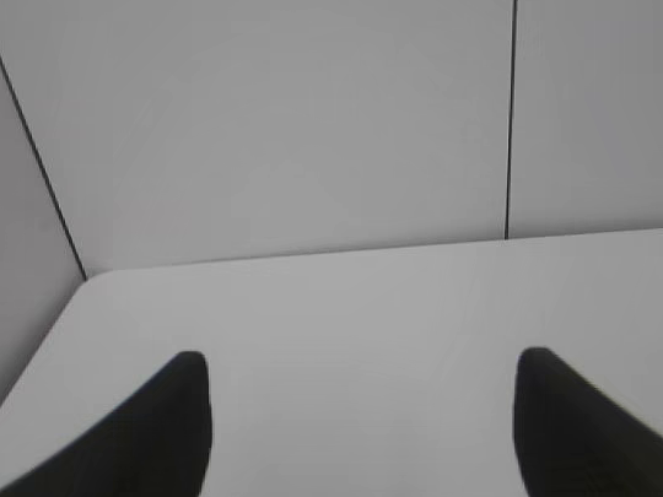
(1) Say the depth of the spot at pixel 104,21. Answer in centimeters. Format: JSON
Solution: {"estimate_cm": 49.2}
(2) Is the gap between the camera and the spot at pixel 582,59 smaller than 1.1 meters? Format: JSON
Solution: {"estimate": true}
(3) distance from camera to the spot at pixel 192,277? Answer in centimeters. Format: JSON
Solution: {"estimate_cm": 56.3}
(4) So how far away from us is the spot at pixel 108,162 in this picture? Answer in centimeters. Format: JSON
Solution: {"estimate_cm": 55.8}
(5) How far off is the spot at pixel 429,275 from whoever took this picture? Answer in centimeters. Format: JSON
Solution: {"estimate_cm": 54.1}
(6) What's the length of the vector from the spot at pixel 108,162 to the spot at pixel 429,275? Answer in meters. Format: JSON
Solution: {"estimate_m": 0.310}
